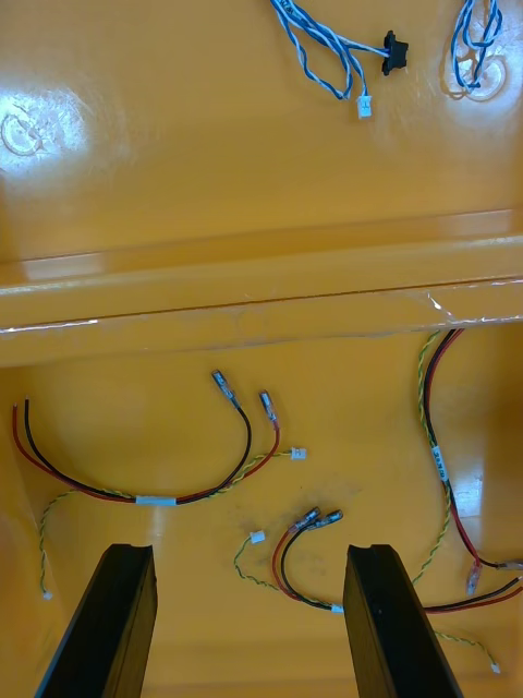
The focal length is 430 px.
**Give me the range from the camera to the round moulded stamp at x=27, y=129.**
8 inches.

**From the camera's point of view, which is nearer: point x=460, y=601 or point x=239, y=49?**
Point x=239, y=49.

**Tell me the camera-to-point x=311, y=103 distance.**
7 inches.

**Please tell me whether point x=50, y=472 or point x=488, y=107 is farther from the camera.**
Point x=50, y=472.

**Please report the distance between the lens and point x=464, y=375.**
9 inches.

